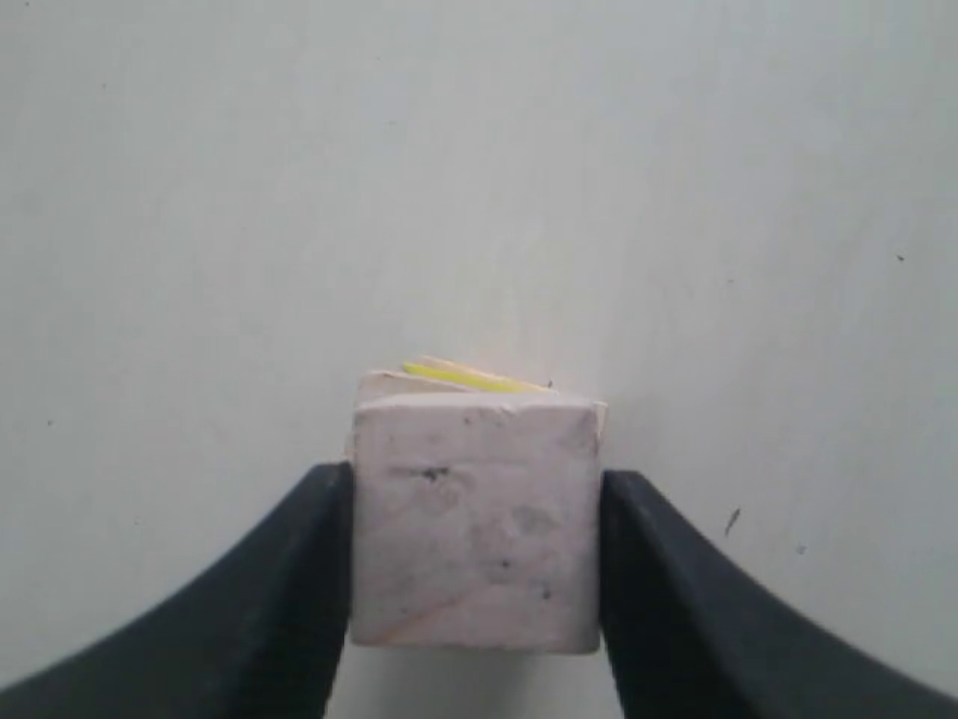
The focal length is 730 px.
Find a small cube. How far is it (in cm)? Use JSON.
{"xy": [476, 516], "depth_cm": 9.8}
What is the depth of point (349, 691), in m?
0.06
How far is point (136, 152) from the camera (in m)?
0.42
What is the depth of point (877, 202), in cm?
35.9
